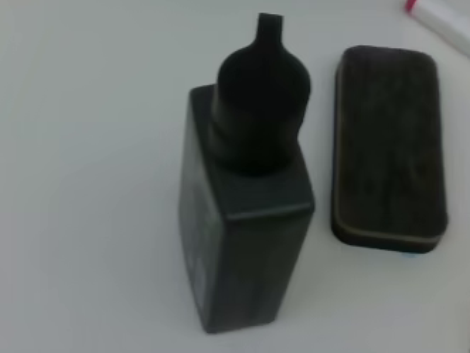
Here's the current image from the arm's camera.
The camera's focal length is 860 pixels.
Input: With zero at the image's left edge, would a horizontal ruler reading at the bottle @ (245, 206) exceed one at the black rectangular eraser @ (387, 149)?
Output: no
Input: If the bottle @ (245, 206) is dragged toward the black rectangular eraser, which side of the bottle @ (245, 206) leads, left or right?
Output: right
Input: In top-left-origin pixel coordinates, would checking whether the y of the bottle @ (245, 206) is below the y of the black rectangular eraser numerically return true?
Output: no
